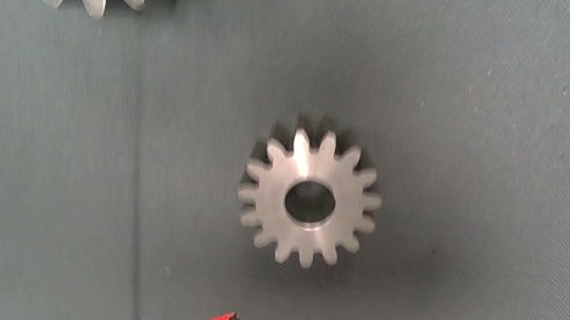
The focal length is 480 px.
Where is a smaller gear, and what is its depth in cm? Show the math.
Pixel: (309, 202)
Opposite edges: (303, 129), (315, 252)
Apparent size = sqrt((315 - 303)**2 + (252 - 129)**2) = 124 px
Actual size ~ 3.9 cm
Distance from the camera = focal length * actual size / apparent size = 480 * 3.9 / 124 = 15.1 cm
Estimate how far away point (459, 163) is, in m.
0.169
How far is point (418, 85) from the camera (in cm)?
15.6
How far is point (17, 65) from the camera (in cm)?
14.4
